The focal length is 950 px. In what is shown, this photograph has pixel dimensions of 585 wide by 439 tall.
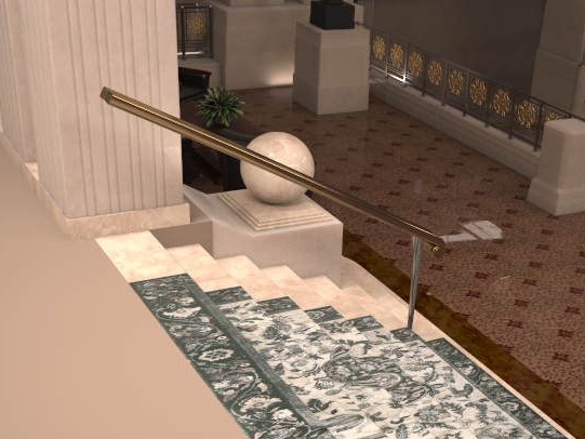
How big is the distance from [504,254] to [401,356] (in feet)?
9.41

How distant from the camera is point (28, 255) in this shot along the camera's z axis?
558 centimetres

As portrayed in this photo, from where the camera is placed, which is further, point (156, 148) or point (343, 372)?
point (156, 148)

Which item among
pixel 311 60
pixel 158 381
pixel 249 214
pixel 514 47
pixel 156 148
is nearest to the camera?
pixel 158 381

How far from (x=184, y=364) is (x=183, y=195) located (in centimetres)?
221

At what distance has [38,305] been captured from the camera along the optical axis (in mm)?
5020

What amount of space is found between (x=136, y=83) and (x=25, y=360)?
185 centimetres

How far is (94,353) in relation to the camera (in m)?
4.58

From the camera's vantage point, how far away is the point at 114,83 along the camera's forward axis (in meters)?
5.61

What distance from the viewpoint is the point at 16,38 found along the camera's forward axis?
634 cm

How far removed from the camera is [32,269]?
5409 millimetres

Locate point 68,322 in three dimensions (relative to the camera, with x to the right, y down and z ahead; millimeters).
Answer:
(-1109, 519, 4856)

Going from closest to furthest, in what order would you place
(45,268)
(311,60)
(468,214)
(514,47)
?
(45,268) < (468,214) < (311,60) < (514,47)

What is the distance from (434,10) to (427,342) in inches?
669

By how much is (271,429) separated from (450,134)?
25.5 ft

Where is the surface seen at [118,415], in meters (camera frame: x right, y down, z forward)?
(-0.74, 0.84, 4.10)

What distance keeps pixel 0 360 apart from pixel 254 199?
2.66 metres

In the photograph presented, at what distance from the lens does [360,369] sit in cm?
500

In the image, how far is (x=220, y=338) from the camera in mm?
4735

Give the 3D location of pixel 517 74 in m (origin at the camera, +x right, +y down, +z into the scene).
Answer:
(5.60, -3.60, 24.00)

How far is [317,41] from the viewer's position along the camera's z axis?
38.2ft

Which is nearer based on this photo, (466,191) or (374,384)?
(374,384)
